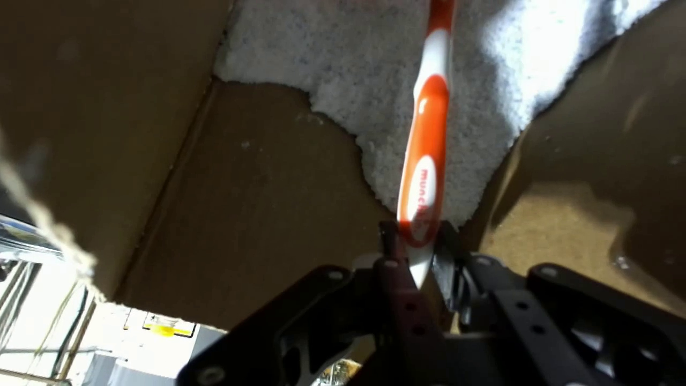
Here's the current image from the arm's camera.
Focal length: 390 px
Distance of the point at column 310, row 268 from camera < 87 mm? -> no
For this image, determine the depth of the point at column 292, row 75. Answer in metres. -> Estimated at 0.190 m.
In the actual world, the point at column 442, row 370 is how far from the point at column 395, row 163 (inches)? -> Best guess: 5.6 in.
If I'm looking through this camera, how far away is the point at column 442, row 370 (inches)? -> It's roughly 2.9 in from the lens.
